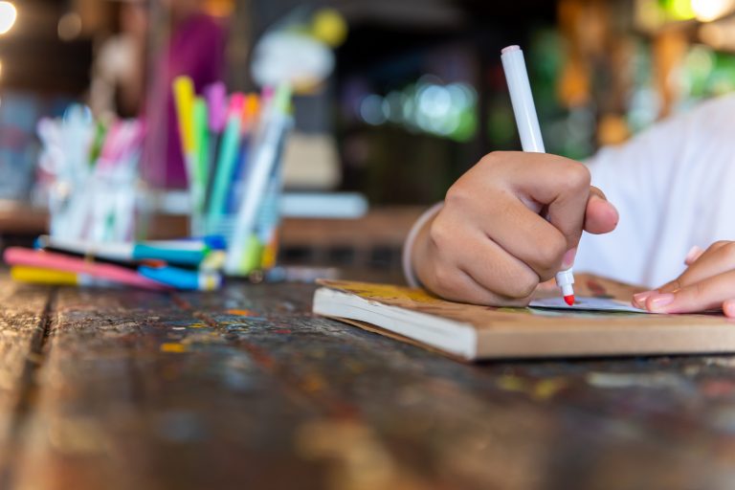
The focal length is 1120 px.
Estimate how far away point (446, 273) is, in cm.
63.4
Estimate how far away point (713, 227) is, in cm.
85.6
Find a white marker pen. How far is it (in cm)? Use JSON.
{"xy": [529, 132], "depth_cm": 62.7}
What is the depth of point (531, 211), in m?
0.607
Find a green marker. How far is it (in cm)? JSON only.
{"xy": [226, 159], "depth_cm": 92.7}
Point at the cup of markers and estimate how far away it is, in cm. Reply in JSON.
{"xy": [234, 168], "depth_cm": 94.5}
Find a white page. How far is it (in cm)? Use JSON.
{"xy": [586, 304], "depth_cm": 61.9}
